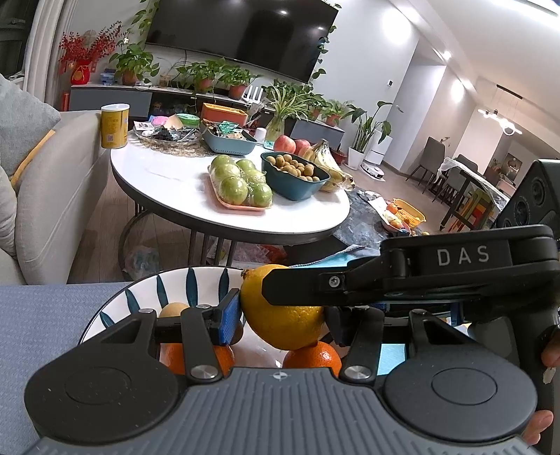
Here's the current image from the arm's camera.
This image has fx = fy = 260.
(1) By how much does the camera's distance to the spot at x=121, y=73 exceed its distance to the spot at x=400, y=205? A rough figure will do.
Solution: 296 millimetres
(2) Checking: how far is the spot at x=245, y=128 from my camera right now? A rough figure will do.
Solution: 1031 millimetres
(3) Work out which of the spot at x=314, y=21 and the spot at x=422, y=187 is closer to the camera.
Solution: the spot at x=314, y=21
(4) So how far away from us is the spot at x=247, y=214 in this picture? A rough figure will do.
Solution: 560 millimetres
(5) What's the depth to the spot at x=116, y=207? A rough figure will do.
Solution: 1066 millimetres
